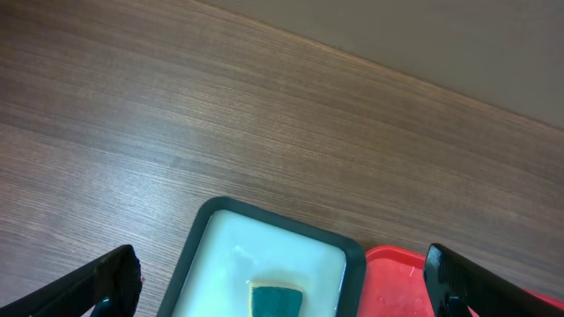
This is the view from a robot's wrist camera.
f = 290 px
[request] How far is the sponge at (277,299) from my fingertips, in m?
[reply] 0.222
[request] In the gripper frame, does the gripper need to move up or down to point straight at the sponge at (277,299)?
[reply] down
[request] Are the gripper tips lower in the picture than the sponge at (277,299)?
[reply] no
